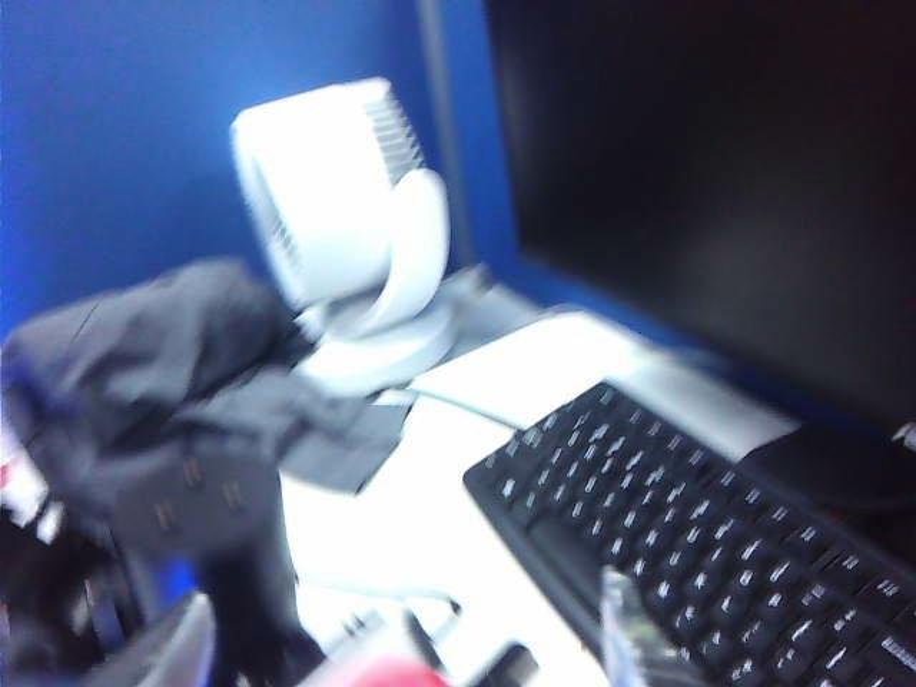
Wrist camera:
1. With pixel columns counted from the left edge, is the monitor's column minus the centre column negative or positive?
Positive
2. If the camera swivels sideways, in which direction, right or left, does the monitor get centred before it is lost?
Right
